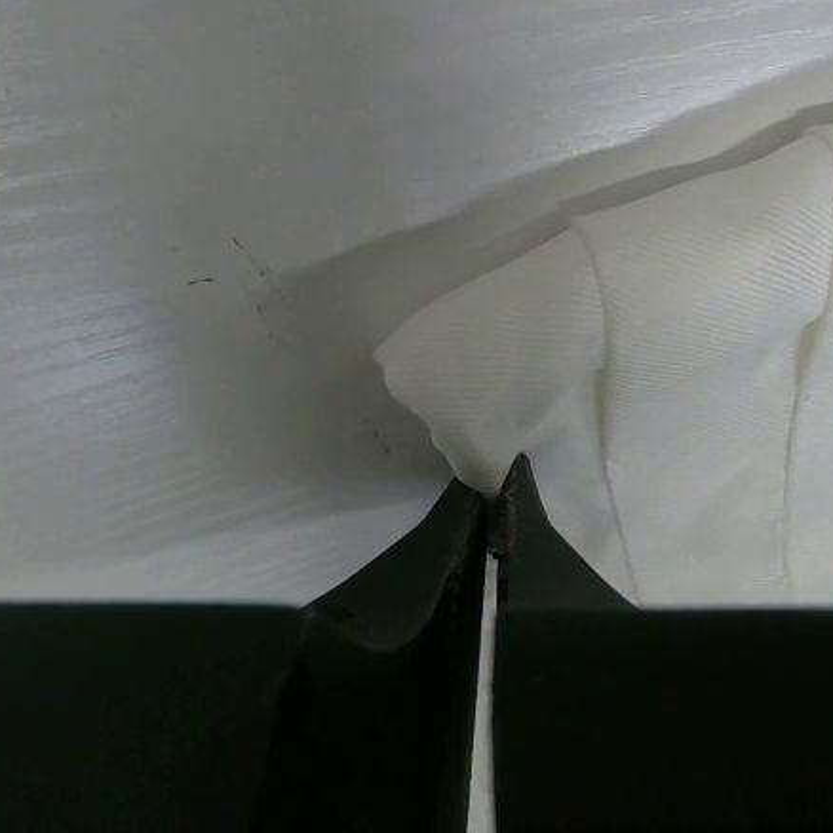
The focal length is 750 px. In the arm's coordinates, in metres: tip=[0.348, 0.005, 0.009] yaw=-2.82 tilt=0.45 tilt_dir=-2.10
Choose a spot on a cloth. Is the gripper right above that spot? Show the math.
Cloth: pixel (826, 371)
Where the gripper would land: (492, 463)
Offset right in the image: about 0.067 m
Offset up in the image: about 0.016 m
Image right, in the arm's axes = (cos(yaw), sin(yaw)) = (cos(-2.82), sin(-2.82)) = (-0.949, -0.316)
Image up, in the arm's axes = (-sin(yaw), cos(yaw)) = (0.316, -0.949)
Move = offset right * image right + offset up * image up = 0.067 * (-0.949, -0.316) + 0.016 * (0.316, -0.949) = (-0.059, -0.036) m
Target = tip + move = (0.348, 0.005) + (-0.059, -0.036) = (0.289, -0.031) m
Distance to move = sqrt((-0.059)^2 + (-0.036)^2) = 0.069 m
Lined up (within 0.02 m)? 0.069 >= 0.02, so no
